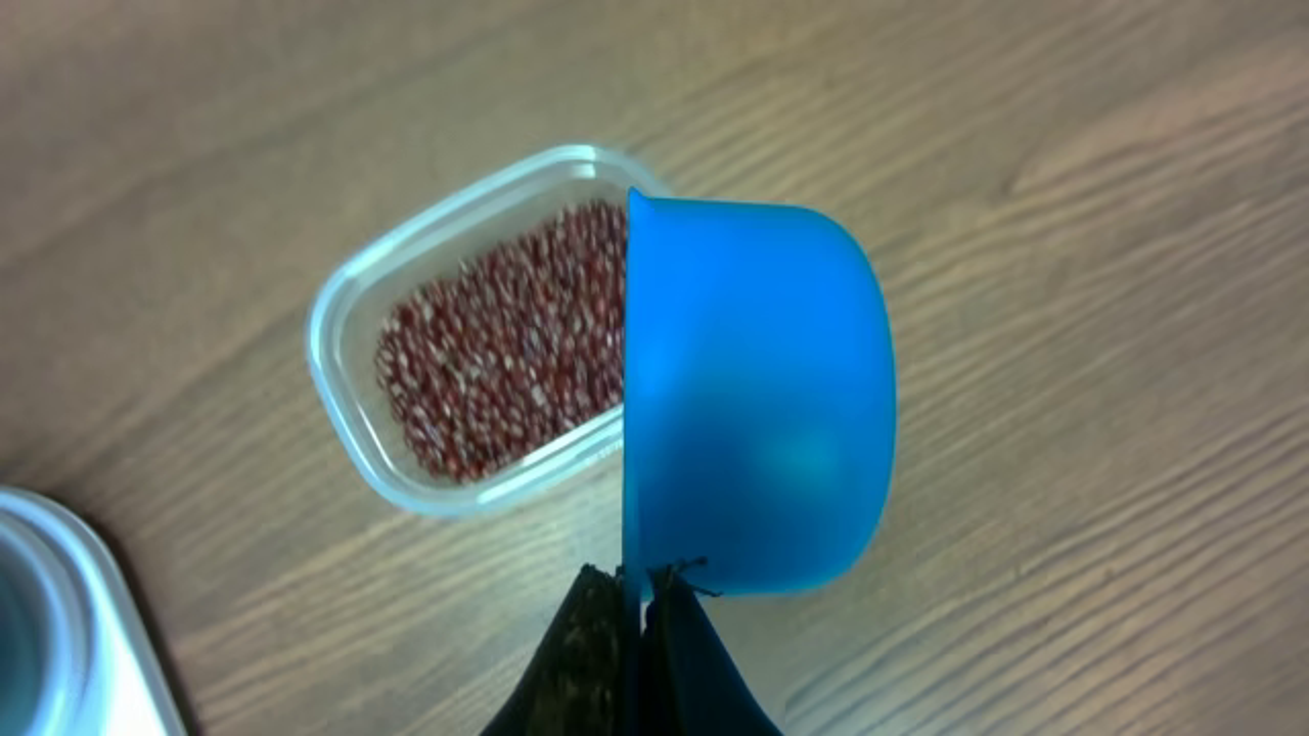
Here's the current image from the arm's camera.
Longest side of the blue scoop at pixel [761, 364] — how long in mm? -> 66
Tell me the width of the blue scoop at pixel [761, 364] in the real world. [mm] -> 43
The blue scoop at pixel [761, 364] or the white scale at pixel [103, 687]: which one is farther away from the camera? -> white scale
